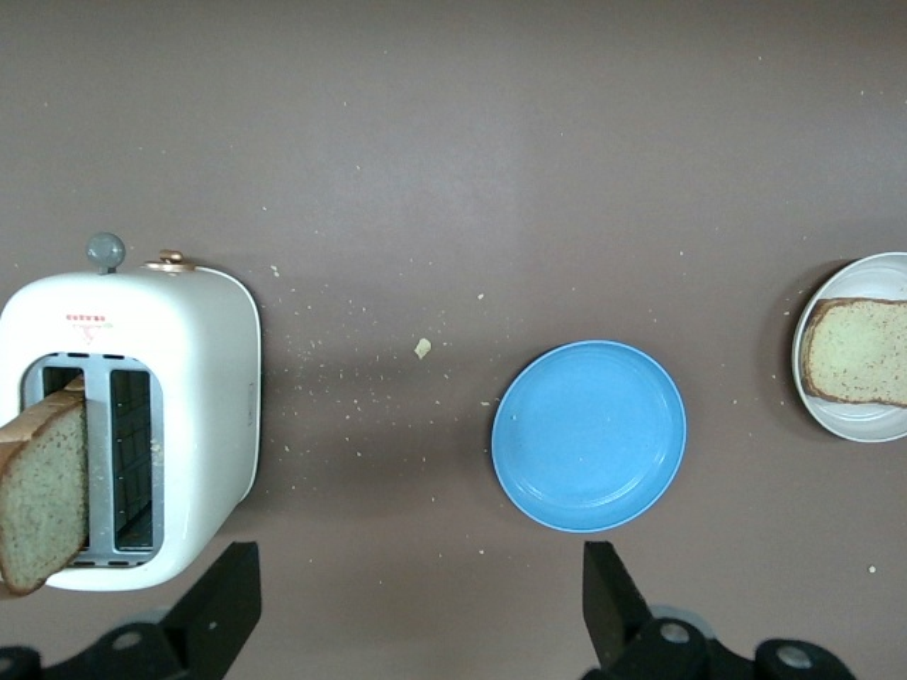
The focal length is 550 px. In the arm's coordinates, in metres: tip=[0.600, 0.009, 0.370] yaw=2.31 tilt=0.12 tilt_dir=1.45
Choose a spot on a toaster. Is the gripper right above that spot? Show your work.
Toaster: at (199, 398)
Going straight down, the gripper lands at: (417, 341)
Offset right in the picture ≈ -0.149 m
Offset up in the picture ≈ -0.009 m
Picture right, in the arm's axes = (cos(yaw), sin(yaw)) = (cos(2.31), sin(2.31)) = (-0.674, 0.739)
Picture up, in the arm's axes = (-sin(yaw), cos(yaw)) = (-0.739, -0.674)
Move = offset right × picture right + offset up × picture up = -0.149 × (-0.674, 0.739) + (-0.009) × (-0.739, -0.674) = (0.107, -0.104) m
Goal = tip + move = (0.600, 0.009) + (0.107, -0.104) = (0.707, -0.095) m
Length of the move = √(0.107² + (-0.104)²) = 0.149 m
Lined up (within 0.02 m)? 0.149 ≥ 0.02, so no
